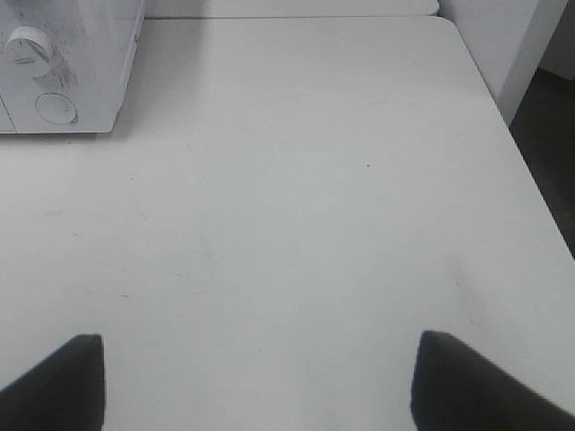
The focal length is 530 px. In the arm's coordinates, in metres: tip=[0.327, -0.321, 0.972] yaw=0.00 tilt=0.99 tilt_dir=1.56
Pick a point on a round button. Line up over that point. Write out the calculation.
Round button: pixel (57, 107)
Going straight down, the gripper lands: below the image
Gap right in the image ≈ -0.173 m
Gap up in the image ≈ 0.338 m
Image right, in the arm's axes = (cos(yaw), sin(yaw)) = (cos(0.00), sin(0.00)) = (1.000, 0.000)
Image up, in the arm's axes = (-sin(yaw), cos(yaw)) = (0.000, 1.000)
Move = gap right * image right + gap up * image up = -0.173 * (1.000, 0.000) + 0.338 * (0.000, 1.000) = (-0.173, 0.338) m
Target = tip + move = (0.327, -0.321) + (-0.173, 0.338) = (0.154, 0.017) m
Length of the move = sqrt((-0.173)^2 + 0.338^2) = 0.380 m
Lined up before moving (within 0.02 m)? 0.380 >= 0.02, so no
